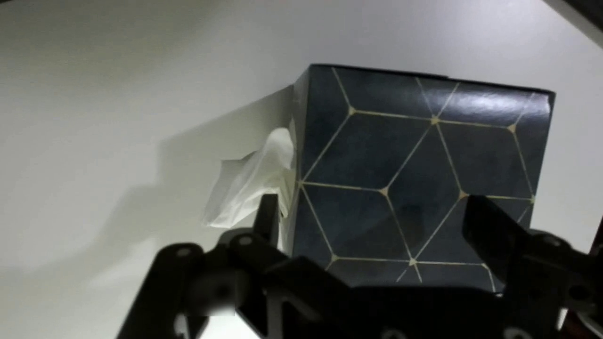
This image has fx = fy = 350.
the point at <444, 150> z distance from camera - 6.8 inches
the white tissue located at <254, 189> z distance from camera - 6.9 inches
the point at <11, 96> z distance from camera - 9.7 inches
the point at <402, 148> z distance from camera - 6.7 inches
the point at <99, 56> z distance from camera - 9.8 inches
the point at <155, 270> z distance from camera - 3.9 inches
